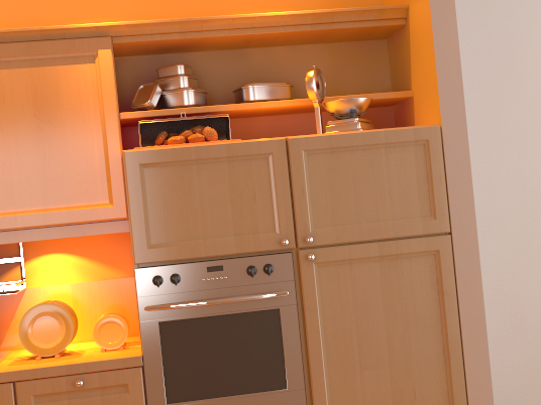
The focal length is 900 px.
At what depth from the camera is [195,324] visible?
10.6 feet

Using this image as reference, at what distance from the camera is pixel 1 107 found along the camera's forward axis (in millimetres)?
3429

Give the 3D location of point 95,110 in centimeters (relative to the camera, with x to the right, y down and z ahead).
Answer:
(-68, -36, 348)

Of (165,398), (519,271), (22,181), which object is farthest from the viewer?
(519,271)

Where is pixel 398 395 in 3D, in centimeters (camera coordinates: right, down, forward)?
(48, 73, 335)

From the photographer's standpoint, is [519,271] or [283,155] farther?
[519,271]

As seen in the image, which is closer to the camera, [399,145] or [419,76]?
[399,145]

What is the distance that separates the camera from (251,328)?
327 cm

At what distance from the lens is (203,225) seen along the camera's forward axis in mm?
3263

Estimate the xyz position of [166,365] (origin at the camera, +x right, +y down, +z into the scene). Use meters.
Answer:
(-0.38, 0.59, 3.22)

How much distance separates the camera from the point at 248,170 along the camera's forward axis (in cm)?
329

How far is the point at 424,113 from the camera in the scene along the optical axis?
3.58 m

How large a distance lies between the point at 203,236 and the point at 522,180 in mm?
1625

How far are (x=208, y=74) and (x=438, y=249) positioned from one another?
4.15ft

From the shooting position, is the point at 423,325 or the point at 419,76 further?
the point at 419,76

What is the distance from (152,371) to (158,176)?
70cm

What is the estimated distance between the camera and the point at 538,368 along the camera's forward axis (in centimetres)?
406

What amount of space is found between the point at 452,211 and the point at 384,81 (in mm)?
846

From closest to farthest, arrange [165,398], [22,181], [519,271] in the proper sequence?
[165,398] < [22,181] < [519,271]

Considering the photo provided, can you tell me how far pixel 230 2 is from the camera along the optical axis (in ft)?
12.8

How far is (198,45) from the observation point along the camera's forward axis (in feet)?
12.3

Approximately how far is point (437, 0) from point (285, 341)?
141 cm

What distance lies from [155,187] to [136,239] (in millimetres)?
198
